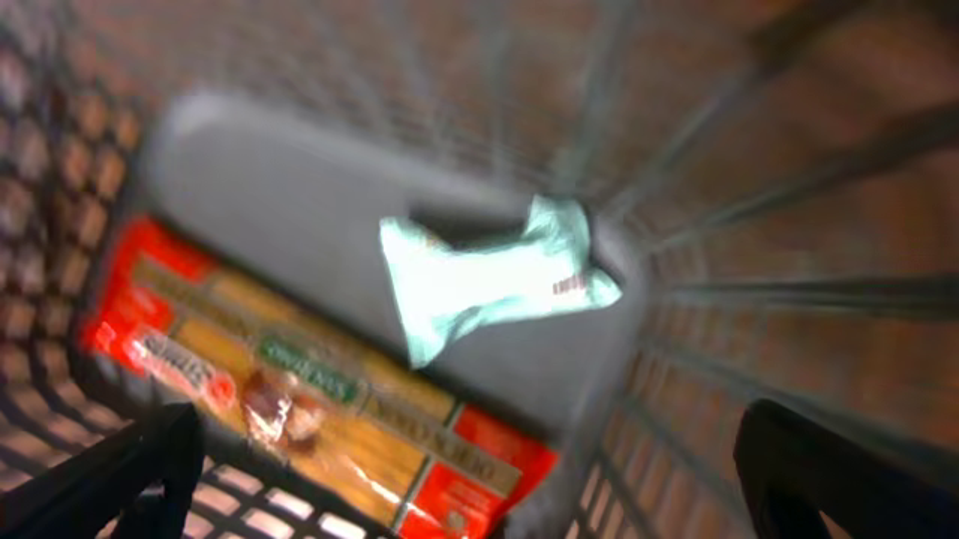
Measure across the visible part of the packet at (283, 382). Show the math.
Real size ≈ 29.8 cm
Opposite edges: (107, 281), (507, 510)
Size in the image = sqrt((507 - 107)^2 + (510 - 281)^2) = 461 px
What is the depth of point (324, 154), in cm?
33.6
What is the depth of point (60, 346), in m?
0.33
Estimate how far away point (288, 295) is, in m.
0.34
